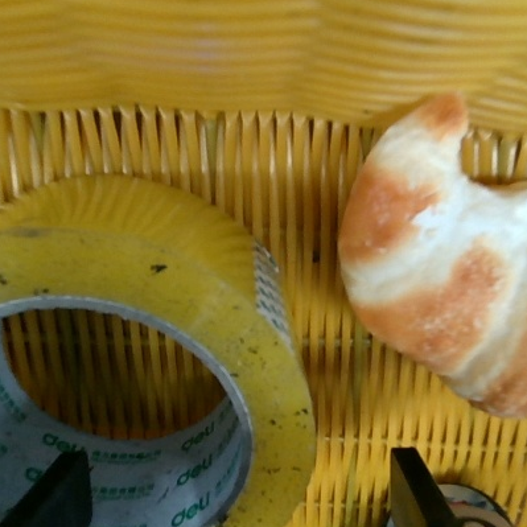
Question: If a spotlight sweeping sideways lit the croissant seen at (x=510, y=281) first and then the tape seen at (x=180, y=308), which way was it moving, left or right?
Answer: Left

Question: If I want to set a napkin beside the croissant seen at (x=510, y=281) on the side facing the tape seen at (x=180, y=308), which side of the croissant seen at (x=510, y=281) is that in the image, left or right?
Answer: Left

